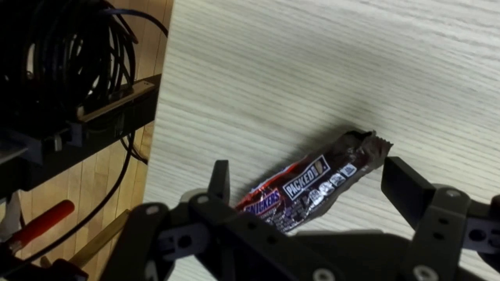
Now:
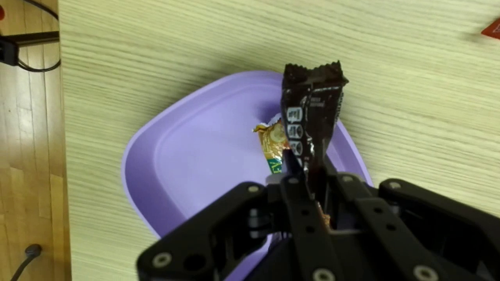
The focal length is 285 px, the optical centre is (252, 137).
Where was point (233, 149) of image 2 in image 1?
out of view
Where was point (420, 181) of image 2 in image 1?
out of view
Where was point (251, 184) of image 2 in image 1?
on the gripper
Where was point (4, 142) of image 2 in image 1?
[39, 191]
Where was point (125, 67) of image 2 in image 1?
out of view
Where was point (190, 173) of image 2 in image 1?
out of view
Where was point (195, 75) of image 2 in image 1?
out of view
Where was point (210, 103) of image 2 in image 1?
out of view
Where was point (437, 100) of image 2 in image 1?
out of view
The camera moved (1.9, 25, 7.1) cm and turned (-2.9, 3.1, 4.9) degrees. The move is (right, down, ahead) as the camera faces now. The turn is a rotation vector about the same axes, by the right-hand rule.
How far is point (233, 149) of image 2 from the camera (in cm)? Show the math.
Match in image 1: out of view, so can't triangulate
Depth ≈ 24.3 cm
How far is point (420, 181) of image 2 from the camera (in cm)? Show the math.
Match in image 1: out of view, so can't triangulate
Depth ≈ 23.8 cm
